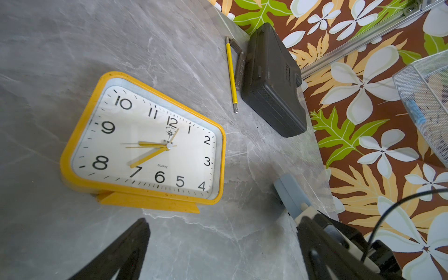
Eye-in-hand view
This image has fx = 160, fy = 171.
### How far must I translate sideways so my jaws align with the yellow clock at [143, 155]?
76 mm to the left

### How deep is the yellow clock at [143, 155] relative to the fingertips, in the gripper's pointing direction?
about 65 mm

